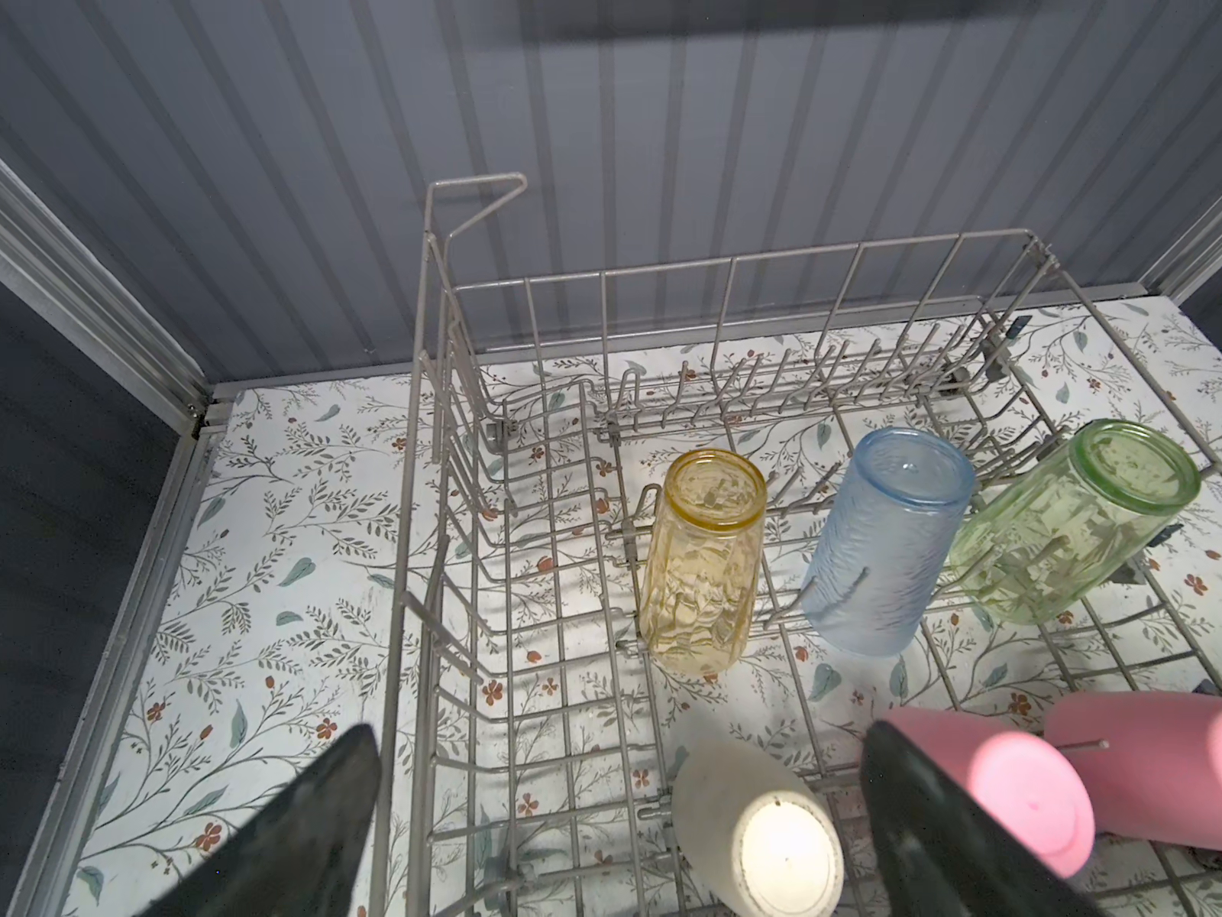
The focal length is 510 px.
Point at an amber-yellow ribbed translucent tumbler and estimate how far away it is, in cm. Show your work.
Location: (703, 564)
Endpoints: (648, 554), (760, 574)
Size in the image = sqrt((760 - 648)**2 + (574 - 554)**2) = 114 px
Real size ~ 7.0 cm
Depth = focal length * real size / size in the image = 510 * 7.0 / 114 = 31.3 cm
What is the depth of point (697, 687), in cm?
40.8
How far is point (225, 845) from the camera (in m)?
0.067
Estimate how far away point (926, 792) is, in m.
0.076
